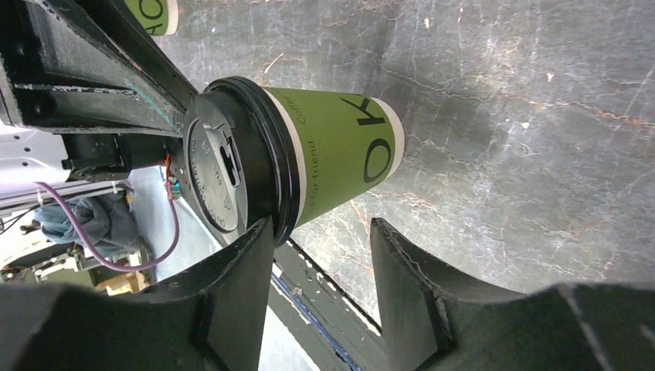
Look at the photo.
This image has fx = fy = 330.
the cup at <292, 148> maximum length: 11.8 centimeters.
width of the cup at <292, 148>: 8.2 centimeters.
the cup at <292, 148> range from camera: 15.0 centimeters.
